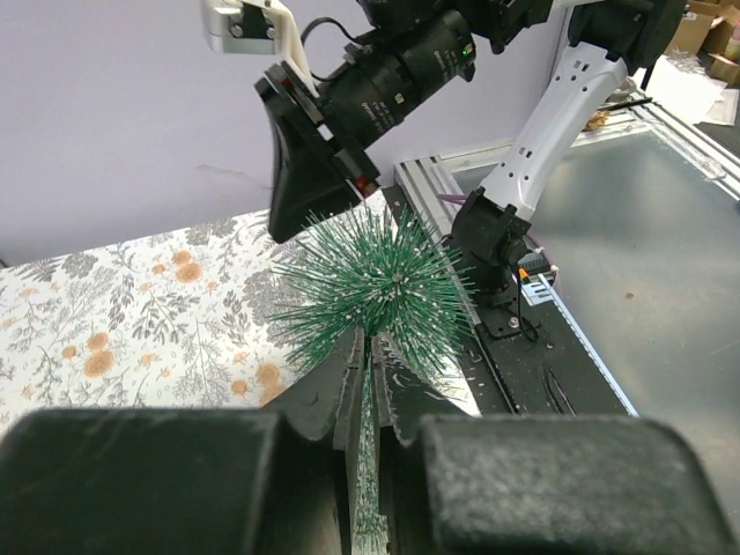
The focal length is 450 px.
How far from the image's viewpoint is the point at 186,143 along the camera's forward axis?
721 millimetres

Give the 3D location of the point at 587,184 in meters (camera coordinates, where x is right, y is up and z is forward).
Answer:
(0.381, 0.171, 0.789)

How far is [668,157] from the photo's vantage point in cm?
82.3

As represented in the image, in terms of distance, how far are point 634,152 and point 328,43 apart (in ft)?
1.949

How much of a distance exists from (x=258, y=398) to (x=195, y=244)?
0.320 metres

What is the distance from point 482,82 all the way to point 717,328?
52.7cm

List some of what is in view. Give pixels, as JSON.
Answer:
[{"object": "tree", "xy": [382, 279]}]

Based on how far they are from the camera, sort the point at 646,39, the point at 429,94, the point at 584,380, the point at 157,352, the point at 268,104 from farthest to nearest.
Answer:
the point at 157,352 > the point at 584,380 > the point at 646,39 > the point at 429,94 > the point at 268,104

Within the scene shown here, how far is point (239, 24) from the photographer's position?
25.1cm

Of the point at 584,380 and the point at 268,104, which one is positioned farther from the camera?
the point at 584,380

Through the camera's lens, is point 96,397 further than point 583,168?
No

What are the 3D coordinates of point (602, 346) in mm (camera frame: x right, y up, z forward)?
(301, -84, 583)

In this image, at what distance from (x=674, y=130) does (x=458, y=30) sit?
2.625ft

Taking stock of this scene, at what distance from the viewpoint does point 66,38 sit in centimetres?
58.0

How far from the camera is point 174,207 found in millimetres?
796

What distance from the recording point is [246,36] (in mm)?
257

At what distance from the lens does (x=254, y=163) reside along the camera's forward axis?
77.8 centimetres

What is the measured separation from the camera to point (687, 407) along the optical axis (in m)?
0.524
